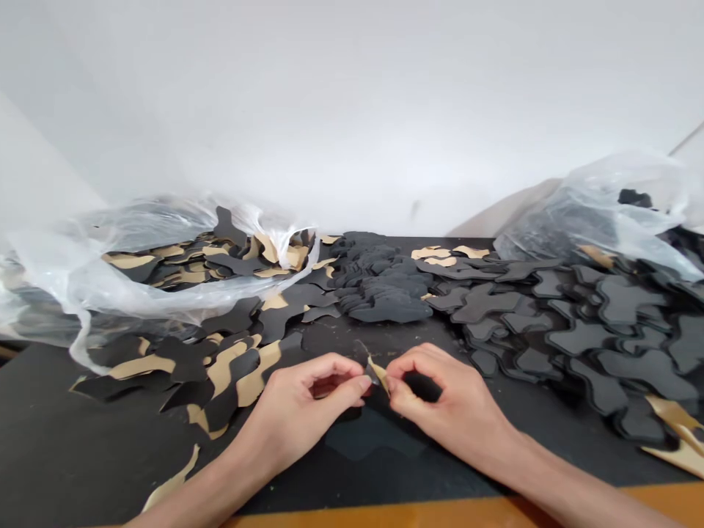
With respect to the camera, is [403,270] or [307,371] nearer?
[307,371]

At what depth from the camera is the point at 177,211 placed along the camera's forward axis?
0.38 metres

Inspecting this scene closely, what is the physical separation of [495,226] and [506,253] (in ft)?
0.47

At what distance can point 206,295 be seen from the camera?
1.022ft

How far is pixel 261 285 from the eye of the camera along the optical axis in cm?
38.0

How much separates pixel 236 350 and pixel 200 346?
52mm

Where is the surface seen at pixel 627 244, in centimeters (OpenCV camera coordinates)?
(40.5, -3.9, 32.1)

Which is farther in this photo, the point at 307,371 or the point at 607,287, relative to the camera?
the point at 607,287

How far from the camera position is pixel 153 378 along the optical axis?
0.26 meters

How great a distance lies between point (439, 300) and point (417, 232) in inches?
10.61

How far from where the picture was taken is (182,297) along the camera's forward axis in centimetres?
28.6

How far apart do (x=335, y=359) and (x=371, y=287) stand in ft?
0.53

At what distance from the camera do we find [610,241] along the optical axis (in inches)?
13.06

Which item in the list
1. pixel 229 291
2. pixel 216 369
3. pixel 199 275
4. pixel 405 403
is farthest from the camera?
pixel 199 275

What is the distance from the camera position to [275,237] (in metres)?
0.39

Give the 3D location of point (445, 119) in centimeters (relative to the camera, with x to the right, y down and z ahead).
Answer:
(21.2, -42.8, 51.9)

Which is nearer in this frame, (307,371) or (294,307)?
(307,371)

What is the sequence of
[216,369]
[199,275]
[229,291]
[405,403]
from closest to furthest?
[405,403] → [216,369] → [229,291] → [199,275]

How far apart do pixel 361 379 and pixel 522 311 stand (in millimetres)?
247

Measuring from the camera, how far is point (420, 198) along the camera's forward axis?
548mm

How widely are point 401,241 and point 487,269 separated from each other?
21.2cm

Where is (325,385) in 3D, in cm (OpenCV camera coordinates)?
(-2.6, 16.3, 23.0)

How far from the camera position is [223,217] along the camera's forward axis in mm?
397
